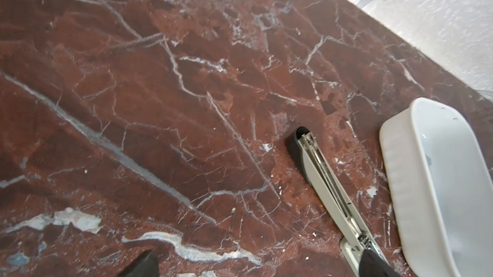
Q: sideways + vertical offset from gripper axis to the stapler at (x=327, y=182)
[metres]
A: 0.083 m right; 0.064 m down.
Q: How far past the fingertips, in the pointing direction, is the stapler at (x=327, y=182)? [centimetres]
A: 13.9 cm.
